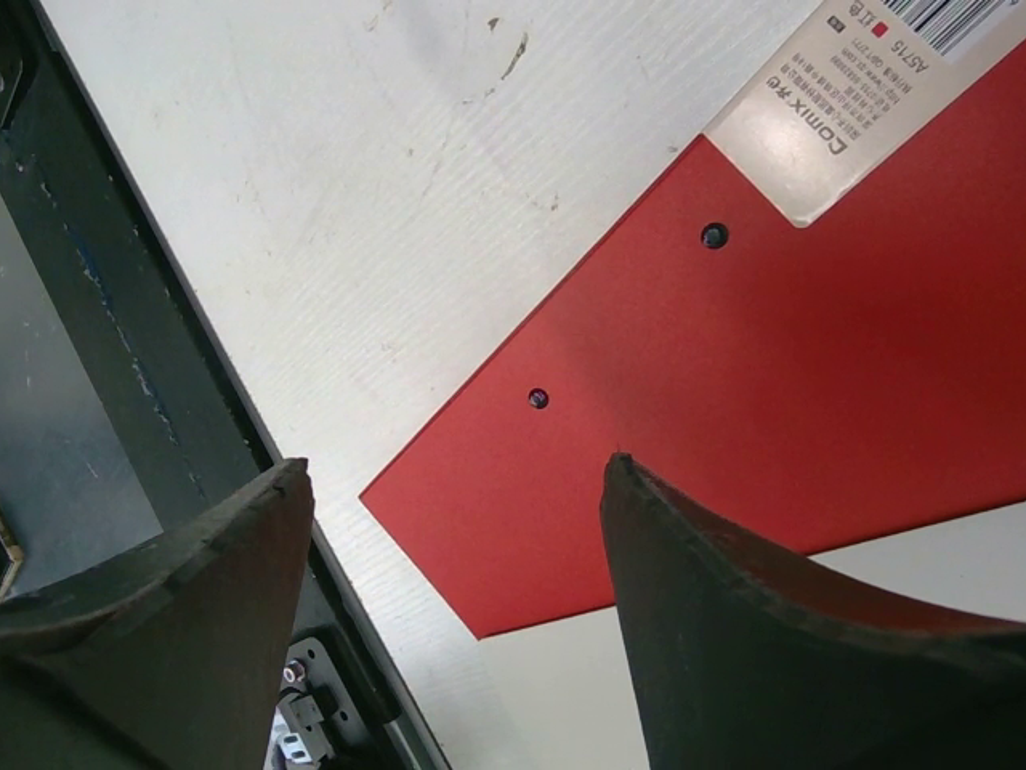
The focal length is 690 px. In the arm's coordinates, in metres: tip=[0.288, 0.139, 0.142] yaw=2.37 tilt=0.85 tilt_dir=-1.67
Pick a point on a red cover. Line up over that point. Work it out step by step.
Red cover: pixel (863, 372)
Going straight down, the gripper lands at: (643, 377)
Offset right in the picture ~ 0.064 m
Offset up in the picture ~ 0.010 m
Picture right, in the arm's axes = (cos(yaw), sin(yaw)) = (cos(2.37), sin(2.37)) = (-0.717, 0.697)
Picture up, in the arm's axes = (-sin(yaw), cos(yaw)) = (-0.697, -0.717)
Move = offset right * picture right + offset up * picture up = 0.064 * (-0.717, 0.697) + 0.010 * (-0.697, -0.717) = (-0.053, 0.037) m
New position = tip + move = (0.288, 0.139) + (-0.053, 0.037) = (0.235, 0.176) m
Distance to move = sqrt((-0.053)**2 + 0.037**2) = 0.065 m
Already lined up (within 0.02 m)? 0.065 >= 0.02, so no
